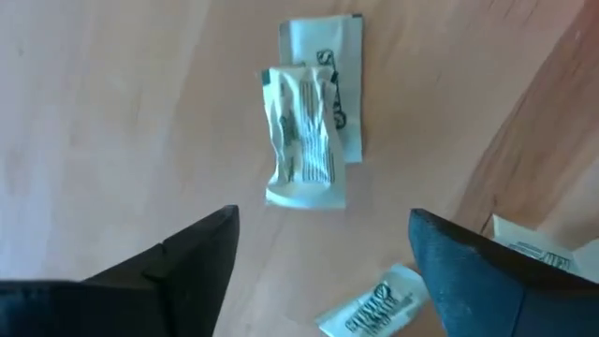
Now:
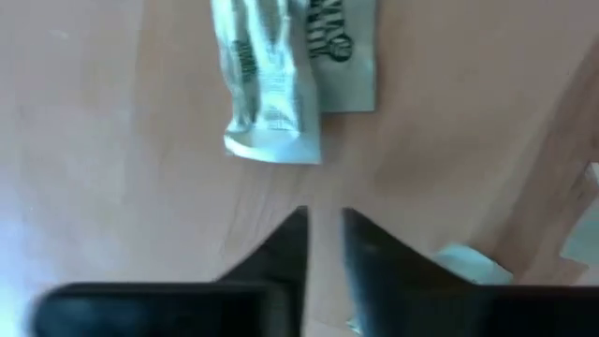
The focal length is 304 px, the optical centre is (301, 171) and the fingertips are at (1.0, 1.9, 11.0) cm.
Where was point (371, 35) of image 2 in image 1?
[358, 111]
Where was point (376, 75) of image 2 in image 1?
[362, 137]
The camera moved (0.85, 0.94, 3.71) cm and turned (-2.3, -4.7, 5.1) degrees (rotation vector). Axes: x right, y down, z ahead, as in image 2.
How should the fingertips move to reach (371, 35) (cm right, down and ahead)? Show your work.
Same point in image 1: (358, 111)
Lens distortion: small
Without the rotation = (358, 111) rotated by (2.3, 4.7, -5.1) degrees = (379, 91)
Parallax in y = 91 - 35 = 56 px
Pixels from centre = 91 - 171 = -80 px
Depth = (focal length * move down - pixels from centre * move ahead) / parallax = (304 * 0.94 - (-80) * 3.71) / 56 = (285.76 - (-296.8)) / 56 = 582.56 / 56 = 10.4 cm
Right of the camera = (x - centre x) * depth / focal length = (371 - 301) * 10.4 / 304 = 2.4 cm
Down from the camera = (y - centre y) * depth / focal length = (35 - 171) * 10.4 / 304 = -4.7 cm
Offset = (right, down, depth) - fingertips = (2.4, -4.7, 10.4) - (1.0, 1.9, 11.0) = (1.4, -6.6, -0.6) cm
Between the fingers? no
